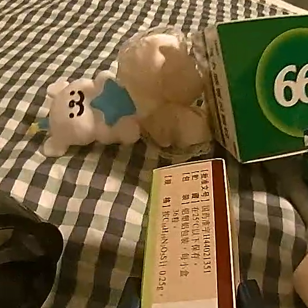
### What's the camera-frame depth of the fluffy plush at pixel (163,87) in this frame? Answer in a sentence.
I'd estimate 0.201 metres.

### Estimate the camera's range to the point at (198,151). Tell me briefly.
0.220 metres from the camera.

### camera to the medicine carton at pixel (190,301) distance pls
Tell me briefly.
Estimated at 0.097 metres.

